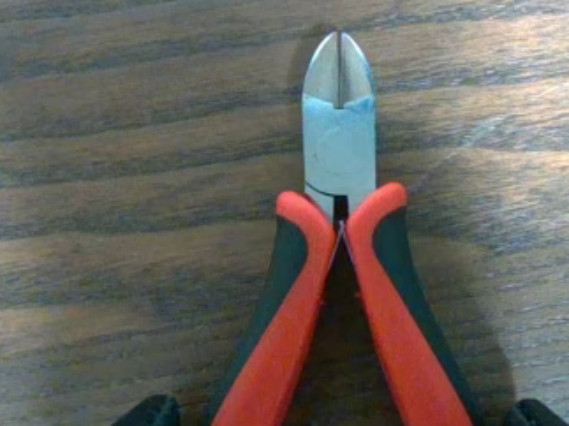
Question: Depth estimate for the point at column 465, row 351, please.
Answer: 98 millimeters.

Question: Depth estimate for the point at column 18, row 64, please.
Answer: 119 millimeters.

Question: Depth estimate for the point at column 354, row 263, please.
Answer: 95 millimeters.

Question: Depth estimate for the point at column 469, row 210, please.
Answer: 102 millimeters.

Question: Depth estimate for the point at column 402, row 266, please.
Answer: 93 millimeters.

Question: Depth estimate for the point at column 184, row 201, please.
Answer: 110 millimeters.

